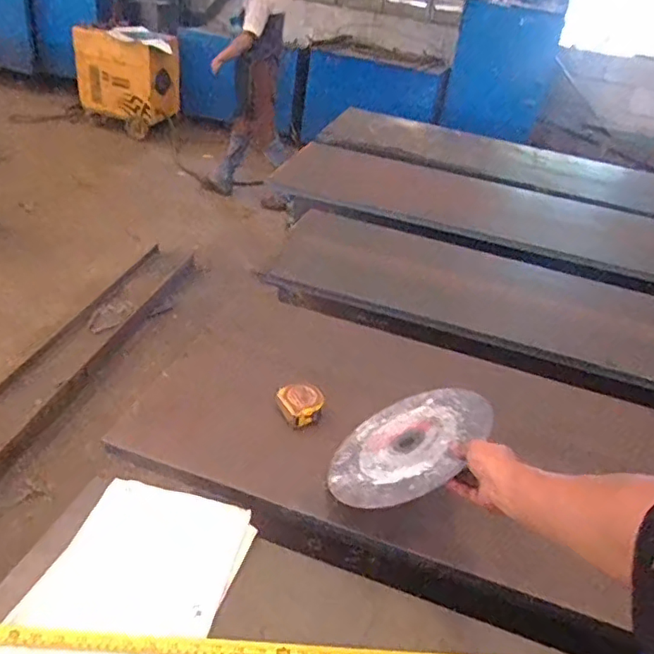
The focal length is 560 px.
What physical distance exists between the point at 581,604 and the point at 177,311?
1.924 m

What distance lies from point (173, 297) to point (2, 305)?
717 mm

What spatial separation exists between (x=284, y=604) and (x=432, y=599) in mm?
193

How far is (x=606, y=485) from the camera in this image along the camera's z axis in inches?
18.67

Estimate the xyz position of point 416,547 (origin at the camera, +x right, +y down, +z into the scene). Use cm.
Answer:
(12.4, 30.6, 78.1)

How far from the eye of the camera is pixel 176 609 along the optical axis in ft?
2.224

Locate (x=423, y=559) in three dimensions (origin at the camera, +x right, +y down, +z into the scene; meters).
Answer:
(0.130, 0.315, 0.759)

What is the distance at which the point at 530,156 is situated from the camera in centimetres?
223.0

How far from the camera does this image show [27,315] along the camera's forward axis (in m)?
2.332

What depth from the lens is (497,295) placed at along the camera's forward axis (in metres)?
1.402

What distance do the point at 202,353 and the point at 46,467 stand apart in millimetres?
1002

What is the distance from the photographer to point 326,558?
0.761 m

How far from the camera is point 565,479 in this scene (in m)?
0.529

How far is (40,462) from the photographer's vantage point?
1743 mm

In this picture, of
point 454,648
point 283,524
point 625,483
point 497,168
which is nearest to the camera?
point 625,483

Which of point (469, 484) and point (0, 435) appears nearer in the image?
point (469, 484)

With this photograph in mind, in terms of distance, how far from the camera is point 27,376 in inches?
79.79

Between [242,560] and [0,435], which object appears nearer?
[242,560]

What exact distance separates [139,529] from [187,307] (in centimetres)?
170.1

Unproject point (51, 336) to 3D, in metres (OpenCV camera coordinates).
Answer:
(-1.103, 0.038, 2.245)

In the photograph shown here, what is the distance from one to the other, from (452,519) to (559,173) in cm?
189.8

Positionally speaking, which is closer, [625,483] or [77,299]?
[625,483]

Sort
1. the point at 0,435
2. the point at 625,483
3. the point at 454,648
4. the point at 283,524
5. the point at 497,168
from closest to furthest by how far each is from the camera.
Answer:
the point at 625,483 → the point at 454,648 → the point at 283,524 → the point at 0,435 → the point at 497,168
